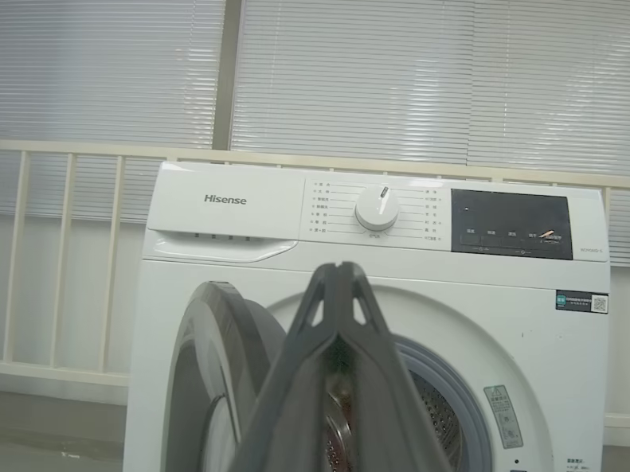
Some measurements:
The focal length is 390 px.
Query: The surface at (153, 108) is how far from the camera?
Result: About 1.438 metres.
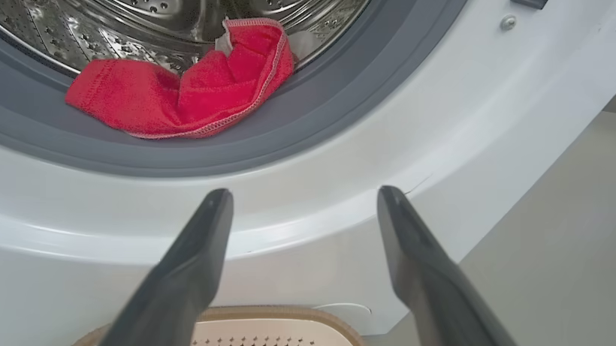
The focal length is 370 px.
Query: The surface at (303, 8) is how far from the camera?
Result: About 0.548 metres.
